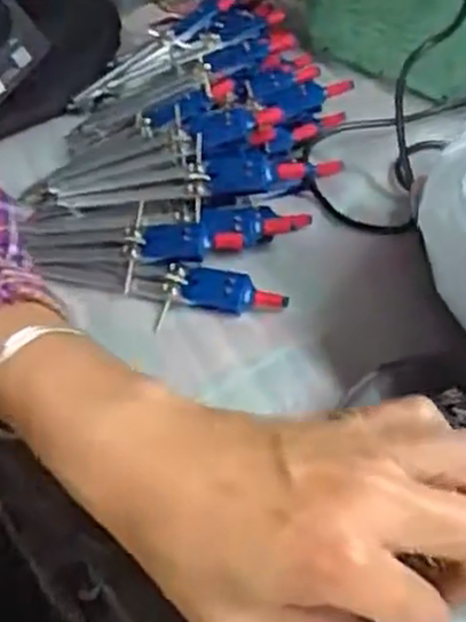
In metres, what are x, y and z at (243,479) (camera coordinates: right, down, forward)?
(0.004, 0.053, 0.258)

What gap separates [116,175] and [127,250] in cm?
6.5

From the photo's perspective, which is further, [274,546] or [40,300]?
[40,300]

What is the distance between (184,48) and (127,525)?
0.41m

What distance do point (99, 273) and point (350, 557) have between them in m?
0.26

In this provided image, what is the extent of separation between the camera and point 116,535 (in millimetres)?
271

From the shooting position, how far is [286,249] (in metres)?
0.47

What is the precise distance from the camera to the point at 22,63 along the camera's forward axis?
56.1 centimetres

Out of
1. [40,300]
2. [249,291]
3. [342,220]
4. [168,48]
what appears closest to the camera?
[40,300]

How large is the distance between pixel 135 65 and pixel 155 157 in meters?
0.13

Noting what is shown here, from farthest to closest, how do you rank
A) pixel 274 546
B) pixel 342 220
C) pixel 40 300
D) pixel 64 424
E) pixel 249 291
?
1. pixel 342 220
2. pixel 249 291
3. pixel 40 300
4. pixel 64 424
5. pixel 274 546

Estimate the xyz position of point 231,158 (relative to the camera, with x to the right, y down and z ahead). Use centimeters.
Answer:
(0.0, -8.8, 46.3)

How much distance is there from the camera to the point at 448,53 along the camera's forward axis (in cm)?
52.4

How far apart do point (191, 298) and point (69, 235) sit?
88 millimetres

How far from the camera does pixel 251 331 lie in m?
0.43

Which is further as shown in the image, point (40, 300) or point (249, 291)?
point (249, 291)

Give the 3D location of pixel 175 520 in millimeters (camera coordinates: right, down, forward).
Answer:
(-18, 66, 260)

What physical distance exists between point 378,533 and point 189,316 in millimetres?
211

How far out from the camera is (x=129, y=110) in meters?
0.54

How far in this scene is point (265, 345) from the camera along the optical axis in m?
0.43

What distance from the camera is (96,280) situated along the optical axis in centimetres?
45.6

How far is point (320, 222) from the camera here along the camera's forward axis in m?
0.48

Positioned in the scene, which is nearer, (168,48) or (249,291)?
(249,291)
